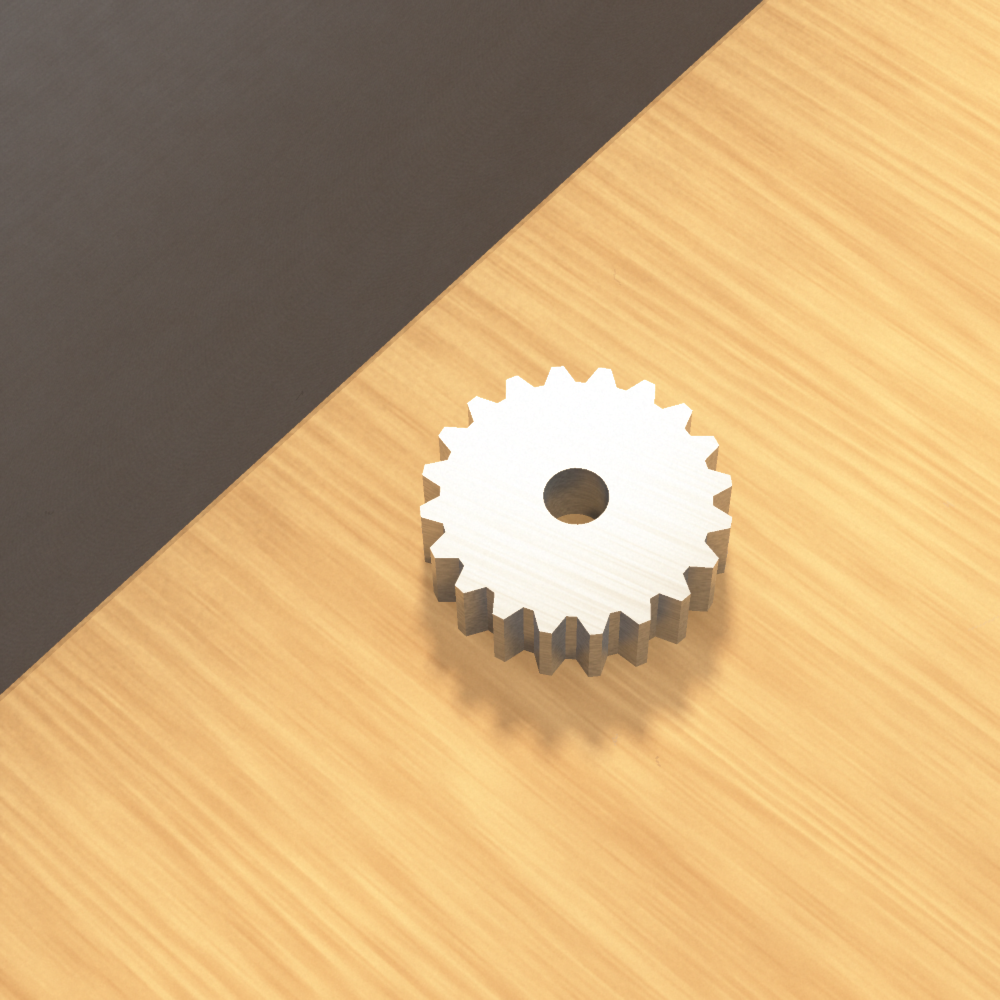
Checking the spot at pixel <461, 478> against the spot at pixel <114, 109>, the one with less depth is the spot at pixel <461, 478>.
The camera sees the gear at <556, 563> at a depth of 0.398 meters.
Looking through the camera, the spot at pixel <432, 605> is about 0.412 meters away.
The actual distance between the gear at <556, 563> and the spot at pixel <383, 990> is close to 0.078 meters.
